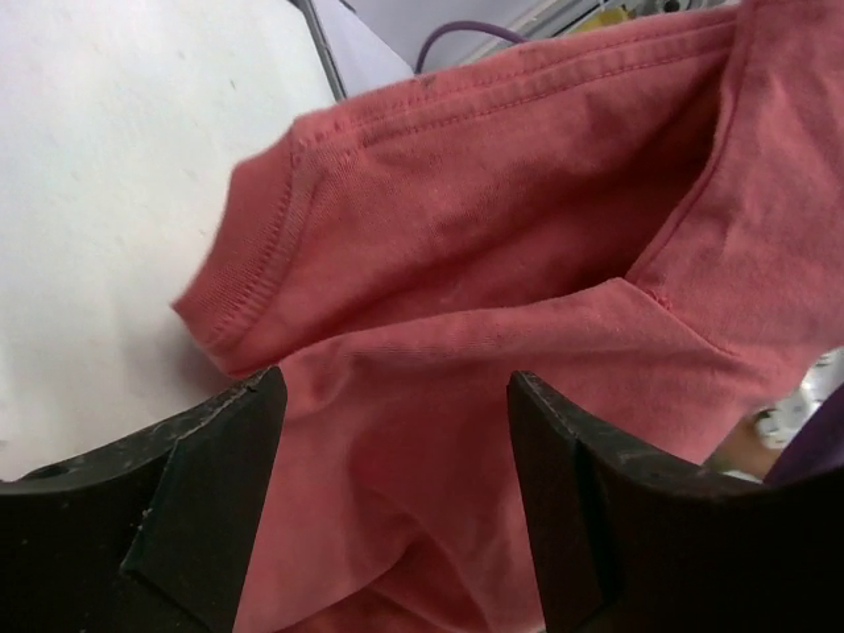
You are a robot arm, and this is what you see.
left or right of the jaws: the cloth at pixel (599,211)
right
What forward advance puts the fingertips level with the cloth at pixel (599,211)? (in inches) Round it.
2
